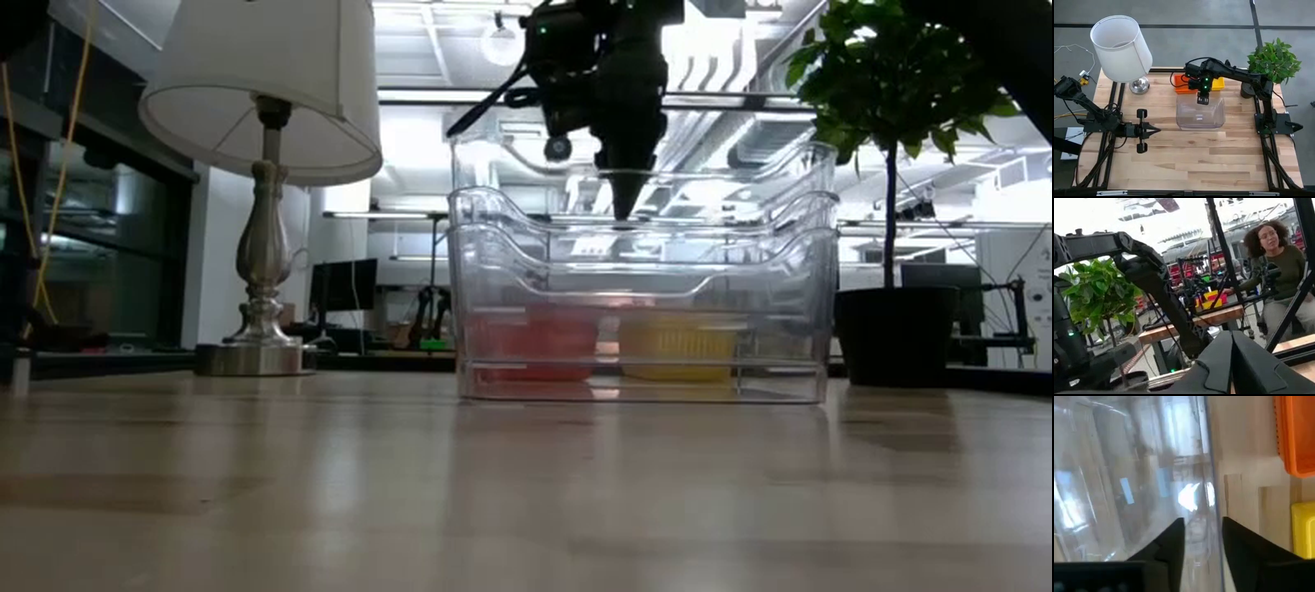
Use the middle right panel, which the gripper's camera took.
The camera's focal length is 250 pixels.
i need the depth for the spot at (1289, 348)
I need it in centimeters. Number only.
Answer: 71.6
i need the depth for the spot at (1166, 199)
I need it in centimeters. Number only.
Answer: 490.9
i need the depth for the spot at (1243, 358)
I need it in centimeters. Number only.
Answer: 7.9
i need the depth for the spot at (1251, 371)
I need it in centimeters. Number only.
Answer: 7.1
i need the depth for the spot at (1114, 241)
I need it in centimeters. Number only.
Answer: 40.7
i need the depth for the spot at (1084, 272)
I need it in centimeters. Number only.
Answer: 59.1
